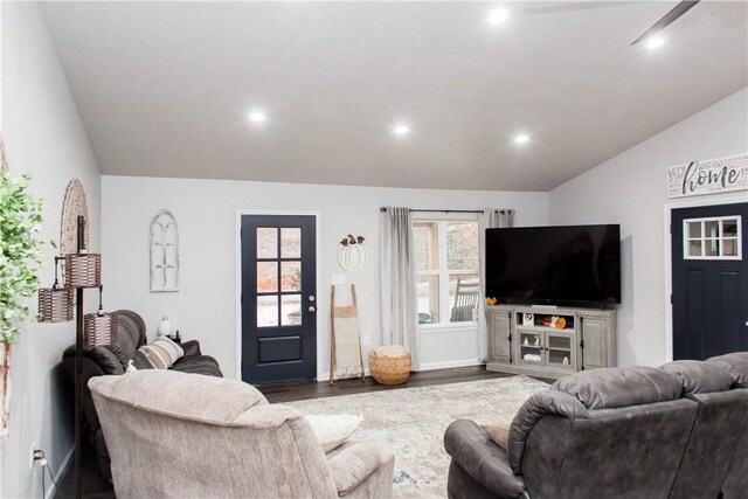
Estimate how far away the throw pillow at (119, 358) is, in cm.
301.6
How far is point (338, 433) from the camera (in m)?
2.061
